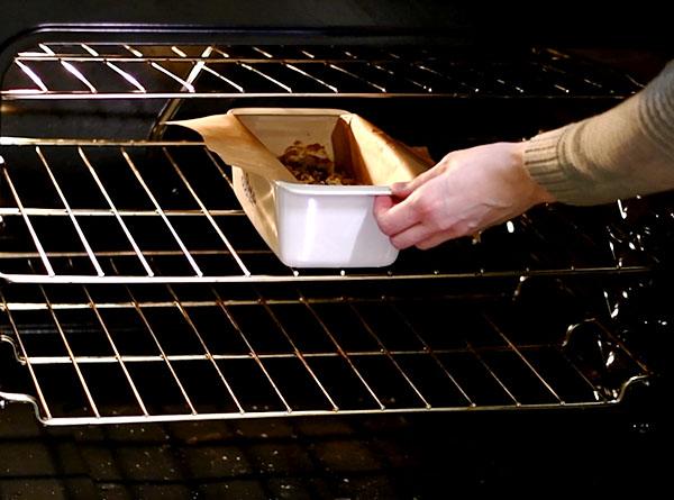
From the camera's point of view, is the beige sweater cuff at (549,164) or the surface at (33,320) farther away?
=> the surface at (33,320)
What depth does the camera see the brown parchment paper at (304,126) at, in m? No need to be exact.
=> approx. 1.84 metres
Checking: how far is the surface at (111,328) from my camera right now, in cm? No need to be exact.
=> approx. 201 centimetres
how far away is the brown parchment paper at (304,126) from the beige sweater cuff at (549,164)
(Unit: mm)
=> approx. 345 millimetres
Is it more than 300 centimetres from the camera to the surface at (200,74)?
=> no
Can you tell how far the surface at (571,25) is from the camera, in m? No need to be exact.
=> approx. 1.59 metres
